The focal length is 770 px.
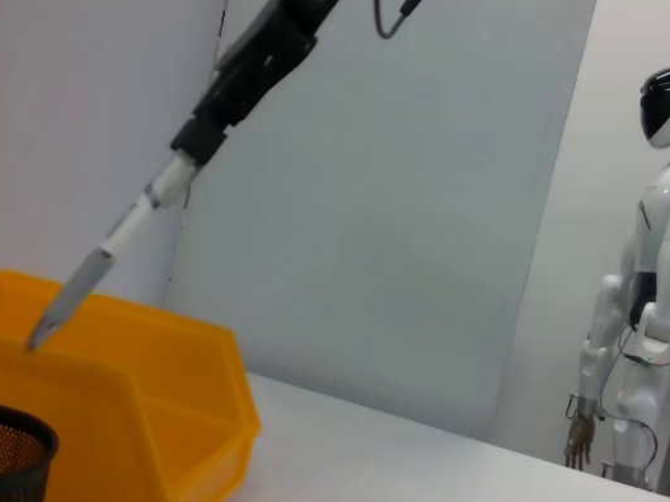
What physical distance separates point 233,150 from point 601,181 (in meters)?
1.956

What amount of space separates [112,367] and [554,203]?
2.384 metres

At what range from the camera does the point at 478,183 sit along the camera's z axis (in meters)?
0.819

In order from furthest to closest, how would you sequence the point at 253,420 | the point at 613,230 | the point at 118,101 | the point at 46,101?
the point at 613,230 → the point at 118,101 → the point at 46,101 → the point at 253,420

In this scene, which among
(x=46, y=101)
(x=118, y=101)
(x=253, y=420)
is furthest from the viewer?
(x=118, y=101)

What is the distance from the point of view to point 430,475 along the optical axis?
67.3 centimetres

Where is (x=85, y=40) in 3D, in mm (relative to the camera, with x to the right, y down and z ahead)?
(-202, -171, 626)

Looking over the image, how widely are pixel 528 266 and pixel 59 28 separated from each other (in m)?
0.501

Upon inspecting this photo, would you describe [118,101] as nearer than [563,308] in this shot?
Yes

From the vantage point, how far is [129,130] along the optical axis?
0.733 meters

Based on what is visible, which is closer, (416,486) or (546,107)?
(416,486)

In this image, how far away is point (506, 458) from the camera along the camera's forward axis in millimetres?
761

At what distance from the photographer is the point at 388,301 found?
84.9 cm

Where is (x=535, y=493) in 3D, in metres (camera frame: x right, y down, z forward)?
(0.175, 0.212, 0.686)

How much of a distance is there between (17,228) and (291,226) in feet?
1.113

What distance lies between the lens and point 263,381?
2.736 feet

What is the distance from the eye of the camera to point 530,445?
8.781 ft

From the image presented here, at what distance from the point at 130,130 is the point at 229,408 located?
0.333 metres

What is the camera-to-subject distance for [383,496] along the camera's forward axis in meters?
0.609

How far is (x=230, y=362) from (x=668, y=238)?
154.8 cm

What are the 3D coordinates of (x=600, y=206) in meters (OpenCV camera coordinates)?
(0.873, -0.147, 2.572)

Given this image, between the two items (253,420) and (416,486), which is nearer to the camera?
(253,420)

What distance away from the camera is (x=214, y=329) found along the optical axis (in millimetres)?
524
